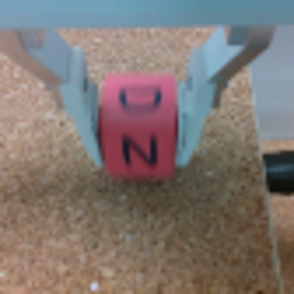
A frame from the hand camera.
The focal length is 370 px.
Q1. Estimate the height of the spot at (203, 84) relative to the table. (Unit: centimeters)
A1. 6.5 centimetres

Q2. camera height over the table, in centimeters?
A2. 15.9 centimetres

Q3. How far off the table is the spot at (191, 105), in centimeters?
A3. 5.3 centimetres

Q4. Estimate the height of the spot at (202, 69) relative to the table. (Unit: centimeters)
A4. 6.9 centimetres

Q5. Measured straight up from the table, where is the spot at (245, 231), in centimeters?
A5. 0.0 centimetres

